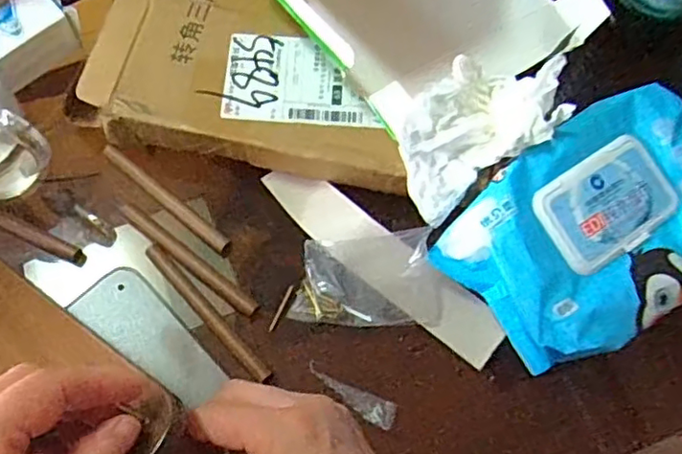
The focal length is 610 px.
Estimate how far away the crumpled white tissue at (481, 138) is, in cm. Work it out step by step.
Edge pixels: (407, 186), (566, 58)
True size ≈ 13.8 cm
Size in pixels = sqrt((566 - 407)^2 + (186 - 58)^2) = 204 px
Distance from the camera = focal length * true size / size in pixels = 610 * 13.8 / 204 = 41.3 cm
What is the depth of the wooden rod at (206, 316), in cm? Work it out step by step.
Edge pixels: (150, 246), (266, 381)
True size ≈ 12.5 cm
Size in pixels = sqrt((266 - 150)^2 + (381 - 246)^2) = 178 px
Distance from the camera = focal length * true size / size in pixels = 610 * 12.5 / 178 = 42.8 cm
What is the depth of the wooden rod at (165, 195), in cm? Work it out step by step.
Edge pixels: (105, 146), (229, 251)
True size ≈ 12.4 cm
Size in pixels = sqrt((229 - 105)^2 + (251 - 146)^2) = 162 px
Distance from the camera = focal length * true size / size in pixels = 610 * 12.4 / 162 = 46.7 cm
